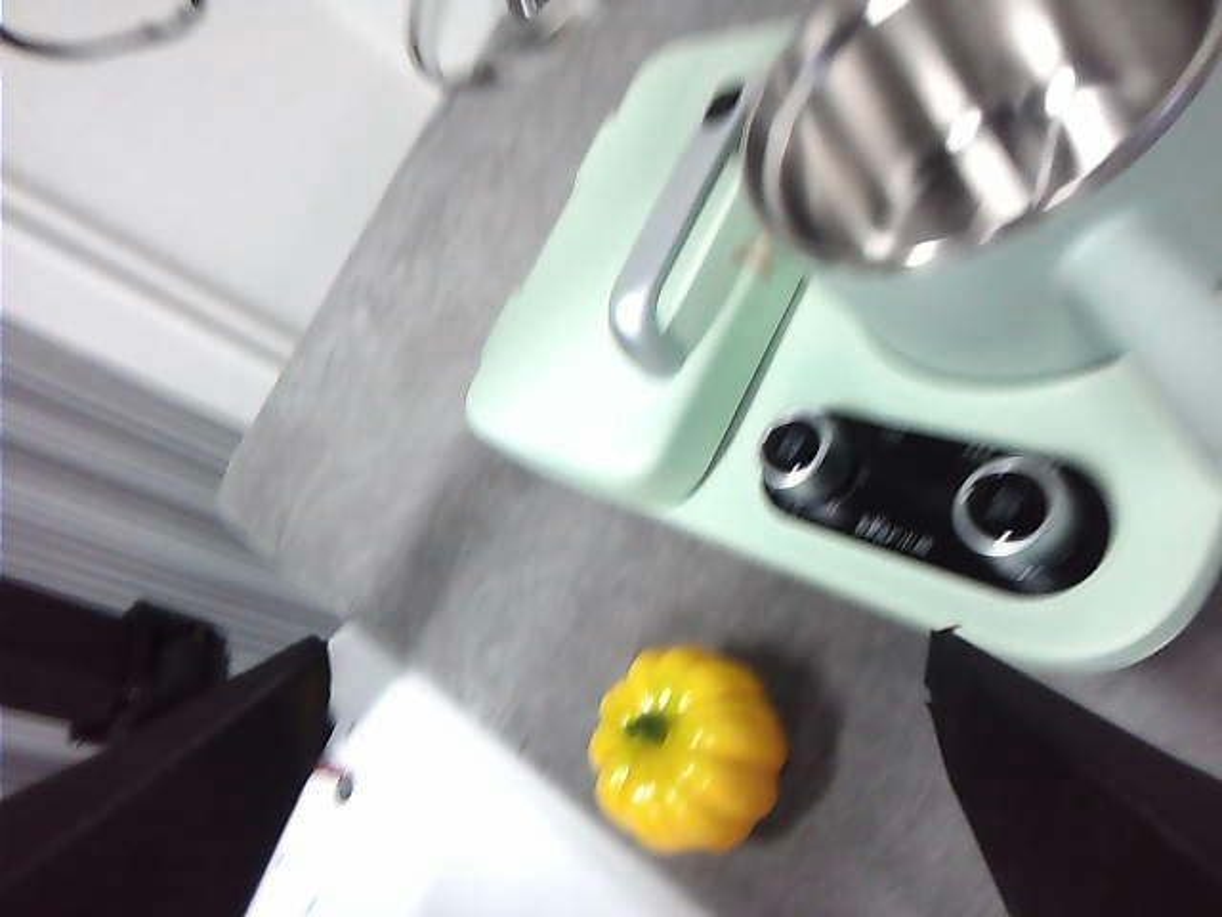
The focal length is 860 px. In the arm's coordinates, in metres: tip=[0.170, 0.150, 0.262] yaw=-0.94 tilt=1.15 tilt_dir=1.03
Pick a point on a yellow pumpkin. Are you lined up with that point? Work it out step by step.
Yellow pumpkin: at (690, 749)
Going straight down, the gripper lands at: (1128, 900)
Error right in the image ~ -0.127 m
Error up in the image ~ 0.058 m
Image right, in the arm's axes = (cos(yaw), sin(yaw)) = (cos(-0.94), sin(-0.94)) = (0.590, -0.808)
Image up, in the arm's axes = (-sin(yaw), cos(yaw)) = (0.808, 0.590)
Move = error right * image right + error up * image up = -0.127 * (0.590, -0.808) + 0.058 * (0.808, 0.590) = (-0.028, 0.137) m
New position = tip + move = (0.170, 0.150) + (-0.028, 0.137) = (0.142, 0.287) m
Distance to move = sqrt((-0.028)**2 + 0.137**2) = 0.140 m
Lined up (within 0.02 m)? 0.140 >= 0.02, so no
